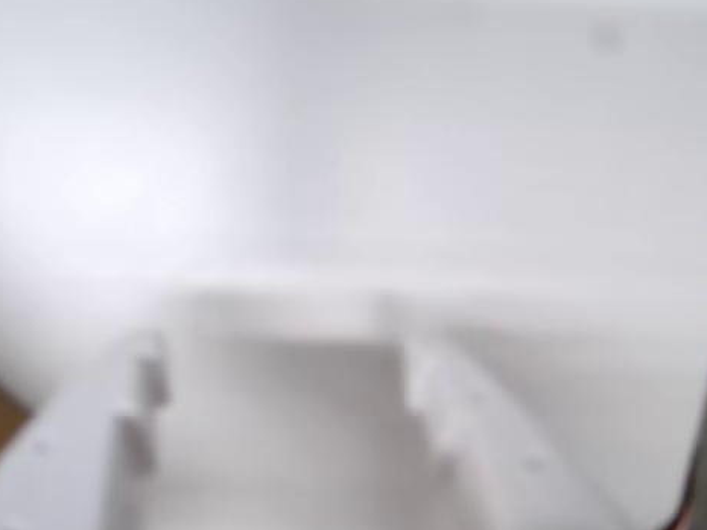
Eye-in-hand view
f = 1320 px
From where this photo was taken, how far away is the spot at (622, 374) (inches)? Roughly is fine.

About 10 in

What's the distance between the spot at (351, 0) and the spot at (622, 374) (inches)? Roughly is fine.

About 3 in

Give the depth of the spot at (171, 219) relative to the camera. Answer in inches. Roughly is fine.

About 9 in

